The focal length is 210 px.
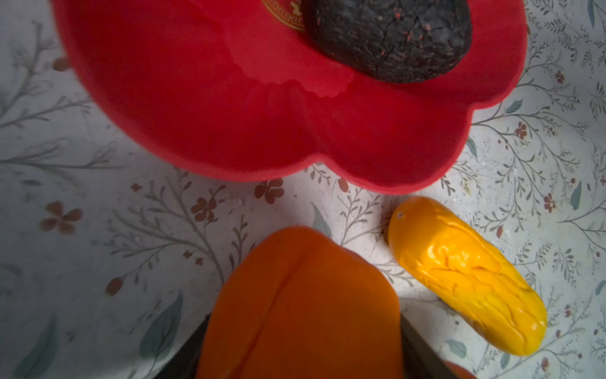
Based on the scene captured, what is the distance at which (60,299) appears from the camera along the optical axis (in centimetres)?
9.3

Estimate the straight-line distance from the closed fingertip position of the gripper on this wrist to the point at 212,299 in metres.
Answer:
0.051

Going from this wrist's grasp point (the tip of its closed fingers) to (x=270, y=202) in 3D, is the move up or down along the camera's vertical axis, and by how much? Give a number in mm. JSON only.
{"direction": "up", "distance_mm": 44}

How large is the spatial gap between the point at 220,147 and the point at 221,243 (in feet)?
0.192

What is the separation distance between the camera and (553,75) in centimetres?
22.0

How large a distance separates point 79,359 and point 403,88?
0.691ft

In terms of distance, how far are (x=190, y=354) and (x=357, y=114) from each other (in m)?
0.128

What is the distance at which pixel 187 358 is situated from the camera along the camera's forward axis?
0.207 feet

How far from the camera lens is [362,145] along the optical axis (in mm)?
108

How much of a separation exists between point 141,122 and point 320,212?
0.320 feet

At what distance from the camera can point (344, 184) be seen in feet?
0.457

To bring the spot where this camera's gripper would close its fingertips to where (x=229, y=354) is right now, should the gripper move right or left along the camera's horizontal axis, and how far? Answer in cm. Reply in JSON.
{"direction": "left", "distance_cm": 2.0}

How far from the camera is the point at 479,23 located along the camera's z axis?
0.130 m

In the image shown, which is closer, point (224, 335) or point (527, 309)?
point (224, 335)

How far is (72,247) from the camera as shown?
95 millimetres

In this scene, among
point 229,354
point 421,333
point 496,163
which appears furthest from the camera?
point 496,163

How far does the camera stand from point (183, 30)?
3.97 inches

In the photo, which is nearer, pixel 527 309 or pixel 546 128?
pixel 527 309

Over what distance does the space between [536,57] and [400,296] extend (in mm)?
261

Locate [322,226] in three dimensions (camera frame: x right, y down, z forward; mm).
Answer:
(12, 22, 134)

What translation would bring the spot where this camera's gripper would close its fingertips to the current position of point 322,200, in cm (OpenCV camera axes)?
(1.3, -4.5, 4.0)

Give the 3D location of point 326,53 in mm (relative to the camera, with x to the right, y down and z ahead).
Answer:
(14, -76, 127)

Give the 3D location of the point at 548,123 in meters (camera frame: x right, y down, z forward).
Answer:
(0.249, -0.063, 0.215)

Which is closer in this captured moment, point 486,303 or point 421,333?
point 486,303

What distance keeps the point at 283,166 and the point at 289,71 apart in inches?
3.10

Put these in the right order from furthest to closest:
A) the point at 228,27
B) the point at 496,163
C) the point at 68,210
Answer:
1. the point at 496,163
2. the point at 228,27
3. the point at 68,210

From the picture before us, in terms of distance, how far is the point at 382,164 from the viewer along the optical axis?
0.320 ft
